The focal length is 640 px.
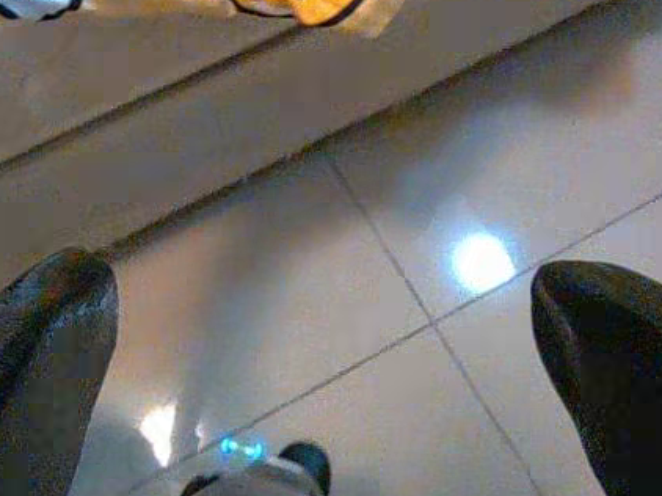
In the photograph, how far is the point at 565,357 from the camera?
0.326 feet

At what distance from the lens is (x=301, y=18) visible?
0.39 meters

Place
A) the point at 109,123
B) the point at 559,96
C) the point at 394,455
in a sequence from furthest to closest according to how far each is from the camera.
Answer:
1. the point at 559,96
2. the point at 394,455
3. the point at 109,123

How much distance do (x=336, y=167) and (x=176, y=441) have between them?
1.169 feet

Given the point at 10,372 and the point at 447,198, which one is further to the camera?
the point at 447,198

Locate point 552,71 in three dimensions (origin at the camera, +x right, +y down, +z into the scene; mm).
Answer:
(285, -228, 838)

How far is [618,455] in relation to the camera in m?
0.09

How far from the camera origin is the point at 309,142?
0.75 meters

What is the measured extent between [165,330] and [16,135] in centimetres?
29.9

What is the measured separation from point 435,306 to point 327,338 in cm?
12.5

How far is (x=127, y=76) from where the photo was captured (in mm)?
463

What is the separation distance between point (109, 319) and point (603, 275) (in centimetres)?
7.4

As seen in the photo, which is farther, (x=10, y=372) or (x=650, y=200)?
(x=650, y=200)

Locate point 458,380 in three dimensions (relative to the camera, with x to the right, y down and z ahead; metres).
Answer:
(0.135, 0.141, 0.698)

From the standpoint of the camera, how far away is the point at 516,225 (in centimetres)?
75.8

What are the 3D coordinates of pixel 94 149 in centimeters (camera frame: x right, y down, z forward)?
(-19.9, -8.2, 52.2)

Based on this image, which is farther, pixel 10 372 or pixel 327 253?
pixel 327 253

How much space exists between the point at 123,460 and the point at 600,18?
809mm

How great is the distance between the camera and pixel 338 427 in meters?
0.68

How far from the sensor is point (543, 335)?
10.6cm

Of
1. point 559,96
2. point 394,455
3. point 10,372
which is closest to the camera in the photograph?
point 10,372

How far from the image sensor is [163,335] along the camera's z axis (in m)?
0.69

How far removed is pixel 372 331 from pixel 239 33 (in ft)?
1.18
